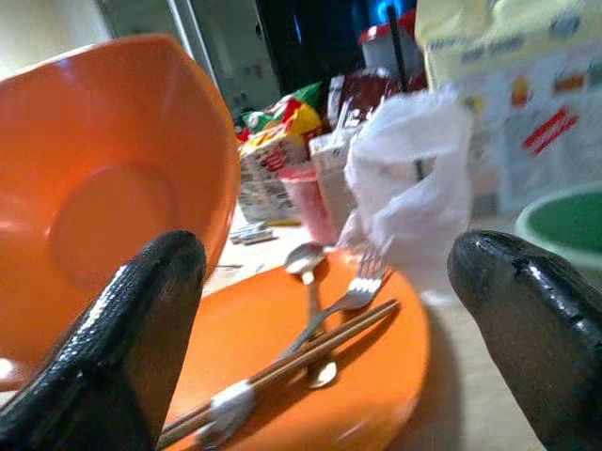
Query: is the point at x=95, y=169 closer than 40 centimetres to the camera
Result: yes
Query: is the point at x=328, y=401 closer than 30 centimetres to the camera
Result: yes
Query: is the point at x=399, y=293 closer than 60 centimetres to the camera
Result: yes
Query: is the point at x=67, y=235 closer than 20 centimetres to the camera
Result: no
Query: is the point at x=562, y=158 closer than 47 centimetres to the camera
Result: yes
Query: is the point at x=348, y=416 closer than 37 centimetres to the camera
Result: yes
